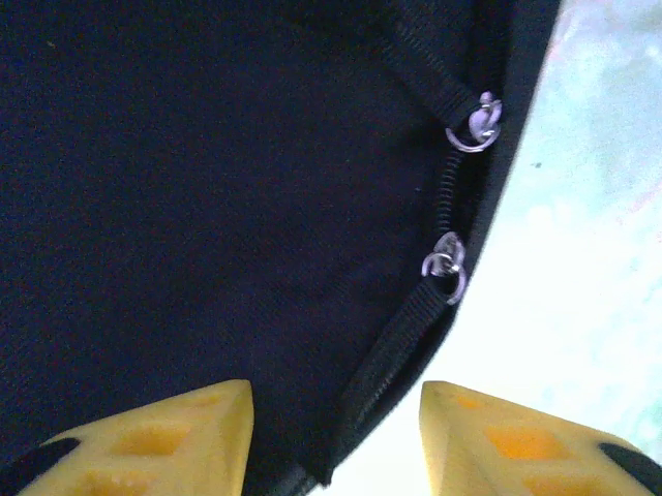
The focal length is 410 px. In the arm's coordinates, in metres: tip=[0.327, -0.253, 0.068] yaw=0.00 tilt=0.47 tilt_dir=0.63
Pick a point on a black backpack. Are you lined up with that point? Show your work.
Black backpack: at (251, 188)
Spot straight below the gripper: (289, 311)
Gap right in the image ≈ -0.010 m
Gap up in the image ≈ 0.039 m
Image right, in the arm's axes = (cos(yaw), sin(yaw)) = (cos(0.00), sin(0.00)) = (1.000, 0.000)
Image up, in the arm's axes = (-sin(yaw), cos(yaw)) = (0.000, 1.000)
Move = gap right × image right + gap up × image up = -0.010 × (1.000, 0.000) + 0.039 × (0.000, 1.000) = (-0.010, 0.039) m
Target = tip + move = (0.327, -0.253) + (-0.010, 0.039) = (0.317, -0.214) m
Distance to move = √((-0.010)² + 0.039²) = 0.040 m
Lined up (within 0.02 m)? 0.040 ≥ 0.02, so no
